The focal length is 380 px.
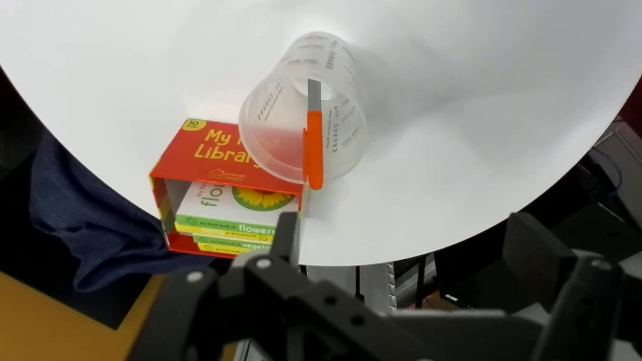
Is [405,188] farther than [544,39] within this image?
Yes

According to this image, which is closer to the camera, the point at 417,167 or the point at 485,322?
the point at 485,322

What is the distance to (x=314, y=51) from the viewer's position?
0.961 feet

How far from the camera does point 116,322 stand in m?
1.42

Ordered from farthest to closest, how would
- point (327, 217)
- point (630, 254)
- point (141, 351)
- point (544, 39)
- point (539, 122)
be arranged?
point (630, 254) → point (327, 217) → point (539, 122) → point (544, 39) → point (141, 351)

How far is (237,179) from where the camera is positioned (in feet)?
1.15

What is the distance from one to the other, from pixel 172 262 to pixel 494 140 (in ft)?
2.27

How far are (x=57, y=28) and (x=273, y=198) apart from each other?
0.26 meters

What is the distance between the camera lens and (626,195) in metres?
1.02

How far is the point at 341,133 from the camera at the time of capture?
0.33m

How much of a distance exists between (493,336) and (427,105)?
12.53 inches

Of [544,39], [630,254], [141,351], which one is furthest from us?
[630,254]

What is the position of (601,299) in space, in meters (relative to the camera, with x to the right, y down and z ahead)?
(0.067, 0.028, 0.090)

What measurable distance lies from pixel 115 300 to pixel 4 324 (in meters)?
0.31

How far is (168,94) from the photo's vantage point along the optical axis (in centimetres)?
39.9

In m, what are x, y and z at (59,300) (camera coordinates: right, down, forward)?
(-0.869, 0.401, 1.299)

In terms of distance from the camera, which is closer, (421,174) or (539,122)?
(539,122)

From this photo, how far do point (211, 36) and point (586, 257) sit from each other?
0.34 metres

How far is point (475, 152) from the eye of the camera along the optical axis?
41.2cm

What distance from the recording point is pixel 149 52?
0.37 m

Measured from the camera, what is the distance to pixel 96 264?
2.421ft

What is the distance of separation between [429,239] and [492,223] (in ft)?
0.27

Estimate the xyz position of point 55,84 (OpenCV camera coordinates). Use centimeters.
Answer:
(-27.5, -10.0, 40.6)
